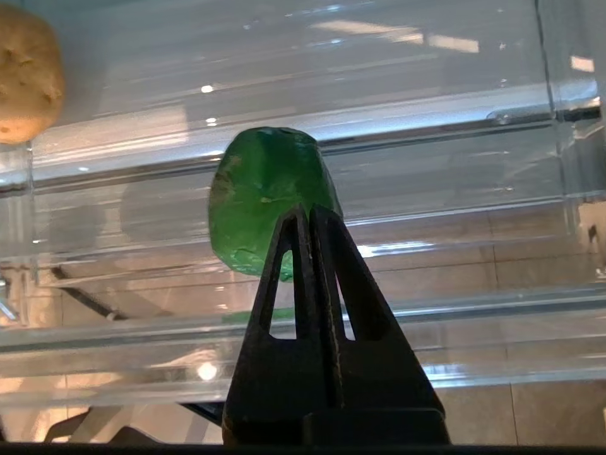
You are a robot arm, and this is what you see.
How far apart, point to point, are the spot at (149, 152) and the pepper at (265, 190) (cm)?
I get 20 cm.
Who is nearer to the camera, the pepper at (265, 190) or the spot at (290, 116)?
The pepper at (265, 190) is in front.
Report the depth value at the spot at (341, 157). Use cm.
Approximately 32 cm.
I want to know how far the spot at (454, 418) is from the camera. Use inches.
43 in, roughly.
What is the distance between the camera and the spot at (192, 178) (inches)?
The spot at (192, 178) sits about 12 in away.
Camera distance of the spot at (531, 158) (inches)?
Maybe 12 in.
